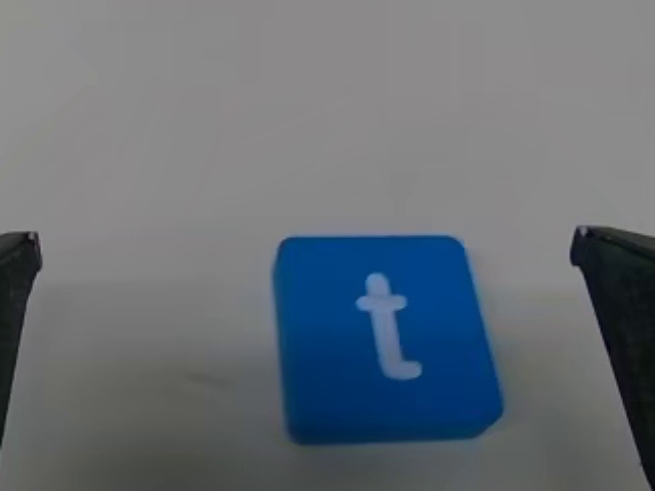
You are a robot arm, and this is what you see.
The depth of the point at <347, 437> is 13 centimetres.
The picture puts the point at <264, 370> at a depth of 14 centimetres.
How much farther the point at <317, 421> is than the point at <609, 331> from the camera: 2 centimetres.
In camera coordinates, the point at <347, 418> has a depth of 12 centimetres.
The point at <329, 230> sits 16 centimetres from the camera.
In camera coordinates, the point at <189, 281> has a depth of 14 centimetres.
